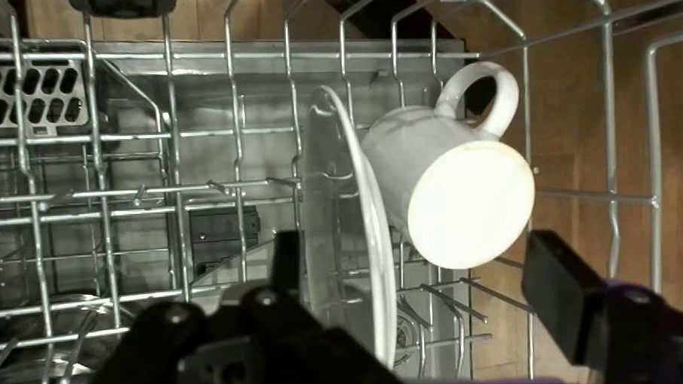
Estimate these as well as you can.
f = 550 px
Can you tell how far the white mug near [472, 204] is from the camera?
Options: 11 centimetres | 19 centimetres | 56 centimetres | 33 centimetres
33 centimetres
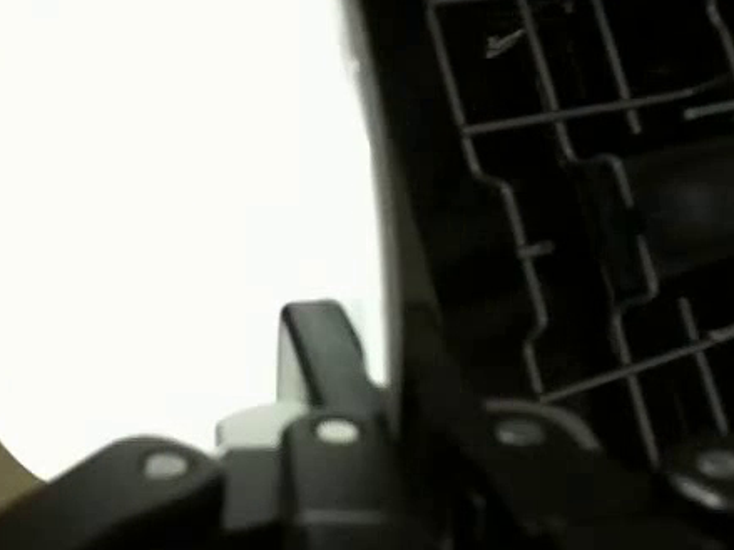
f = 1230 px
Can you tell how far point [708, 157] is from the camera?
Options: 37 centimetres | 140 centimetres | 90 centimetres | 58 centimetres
58 centimetres
